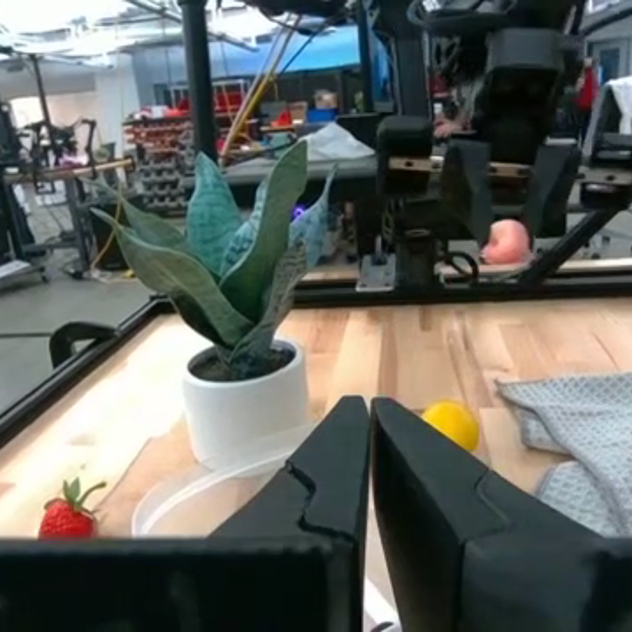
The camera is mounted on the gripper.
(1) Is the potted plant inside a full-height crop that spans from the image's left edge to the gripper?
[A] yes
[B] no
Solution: [A] yes
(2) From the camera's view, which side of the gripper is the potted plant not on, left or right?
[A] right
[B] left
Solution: [A] right
